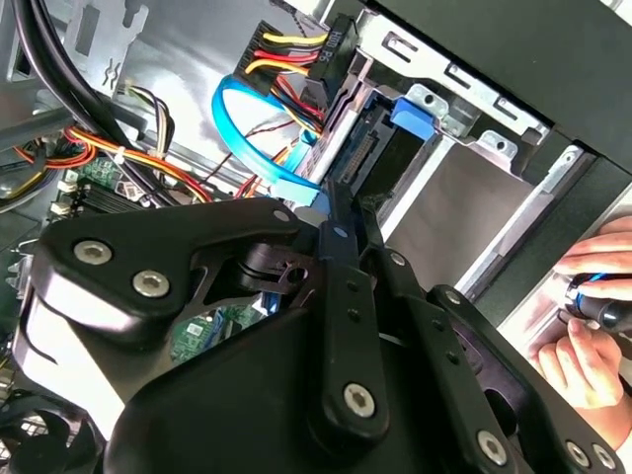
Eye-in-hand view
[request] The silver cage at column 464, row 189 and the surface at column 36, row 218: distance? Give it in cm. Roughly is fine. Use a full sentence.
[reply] The vector from the silver cage at column 464, row 189 to the surface at column 36, row 218 has a length of 34 centimeters.
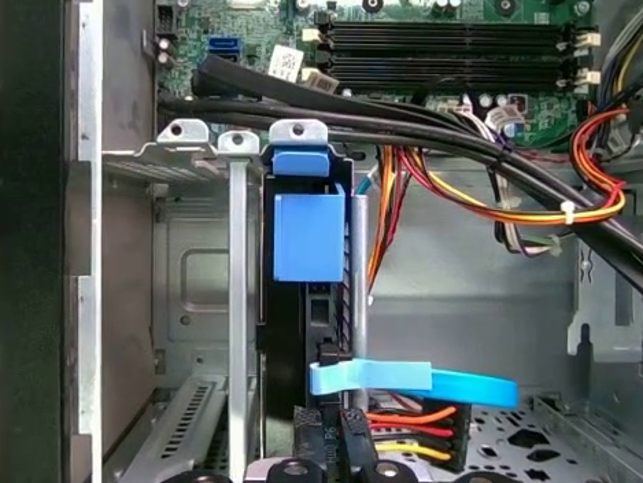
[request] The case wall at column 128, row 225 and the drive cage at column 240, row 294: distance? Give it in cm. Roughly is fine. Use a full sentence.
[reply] The vector from the case wall at column 128, row 225 to the drive cage at column 240, row 294 has a length of 12 centimeters.
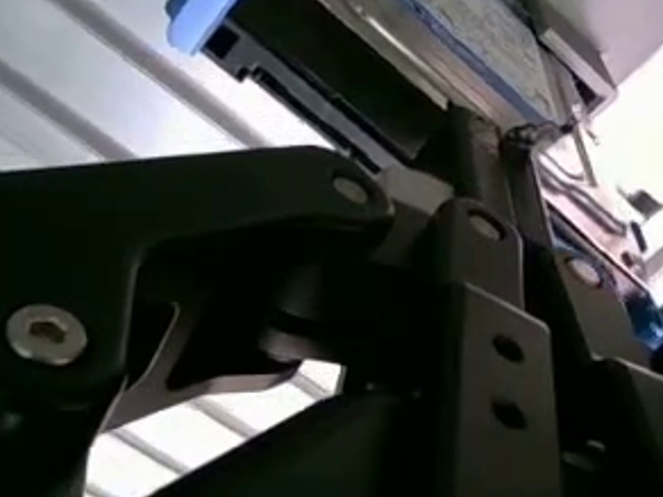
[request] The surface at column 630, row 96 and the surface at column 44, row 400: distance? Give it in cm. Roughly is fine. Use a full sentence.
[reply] The vector from the surface at column 630, row 96 to the surface at column 44, row 400 has a length of 29 centimeters.
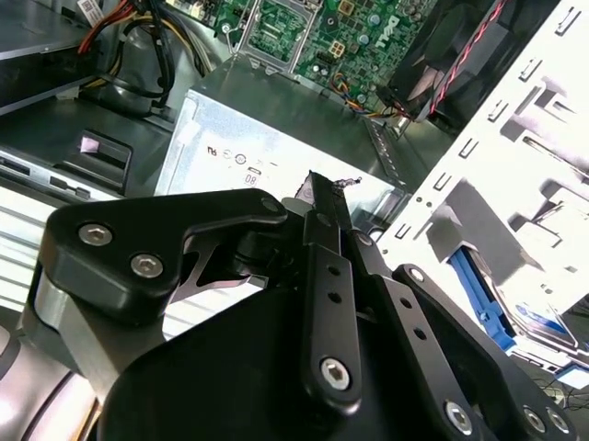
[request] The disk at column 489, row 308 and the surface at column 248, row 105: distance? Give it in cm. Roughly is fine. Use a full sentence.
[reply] The vector from the disk at column 489, row 308 to the surface at column 248, row 105 has a length of 26 centimeters.
